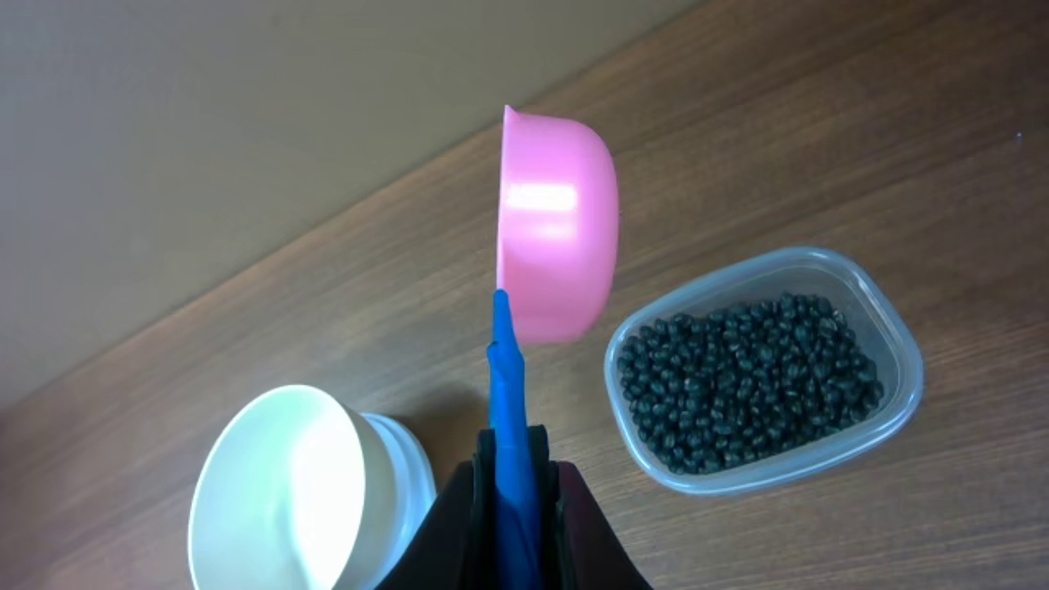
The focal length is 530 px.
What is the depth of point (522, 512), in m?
0.079
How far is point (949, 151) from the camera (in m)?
0.362
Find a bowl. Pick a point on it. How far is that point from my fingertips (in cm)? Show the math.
Where the fingertips would meet: pixel (517, 489), depth ≈ 9.5 cm
Bowl: pixel (807, 271), depth ≈ 31.3 cm
Ahead = object depth - fingertip depth = 31.3 - 9.5 = 21.8 cm
Right of the fingertips ≈ 17.1 cm
Down from the fingertips ≈ -4.8 cm
Straight-line distance = √(ahead² + right² + down²) = √(21.8² + 17.1² + (-4.8)²) = 28.1 cm
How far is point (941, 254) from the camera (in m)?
0.342
